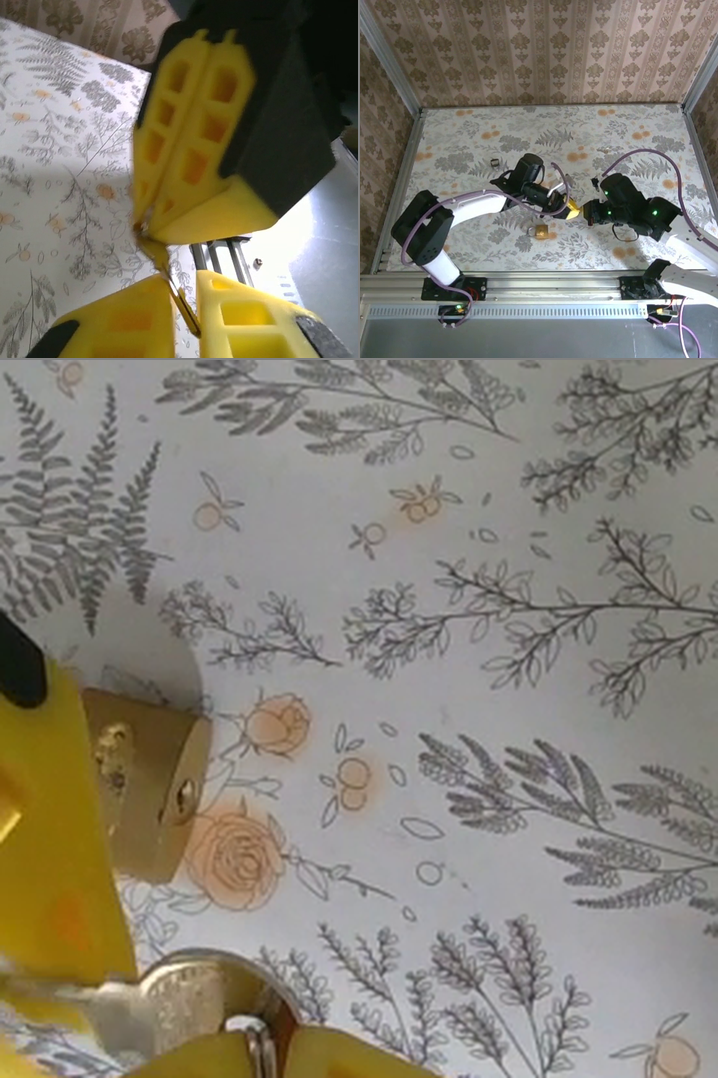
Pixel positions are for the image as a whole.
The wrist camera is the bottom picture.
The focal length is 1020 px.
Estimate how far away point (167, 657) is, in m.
0.30
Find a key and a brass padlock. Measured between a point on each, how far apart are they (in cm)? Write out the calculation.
Key: pixel (186, 993), depth: about 9.7 cm
Brass padlock: pixel (144, 777), depth: about 27.7 cm
Difference in the image plane: about 2.4 cm
Depth difference = 27.7 - 9.7 = 18.0 cm
Straight-line distance = sqrt(difference in the image plane^2 + depth difference^2) = sqrt(2.4^2 + 18.0^2) = 18.2 cm
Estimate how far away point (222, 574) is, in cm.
29.3
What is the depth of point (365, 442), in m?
0.28
